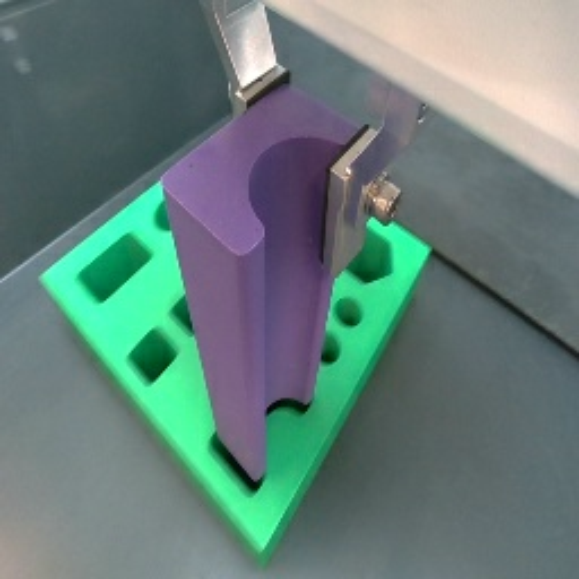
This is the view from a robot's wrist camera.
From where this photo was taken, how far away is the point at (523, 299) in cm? ~34.1cm
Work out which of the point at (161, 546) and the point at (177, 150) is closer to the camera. The point at (161, 546)
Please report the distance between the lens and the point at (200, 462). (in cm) ~21.2cm
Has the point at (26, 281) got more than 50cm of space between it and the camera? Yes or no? No
